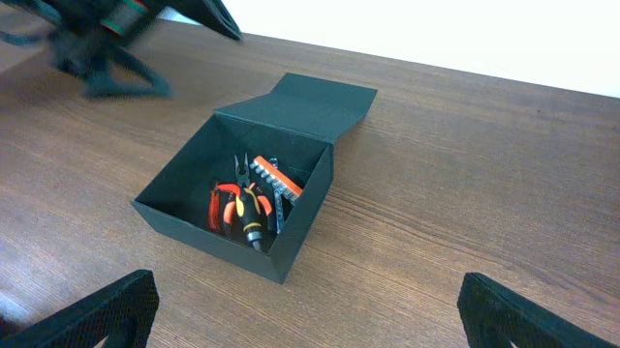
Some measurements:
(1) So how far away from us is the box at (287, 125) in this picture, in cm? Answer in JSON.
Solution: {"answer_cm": 46.1}
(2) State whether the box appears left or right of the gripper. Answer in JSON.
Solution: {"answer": "left"}
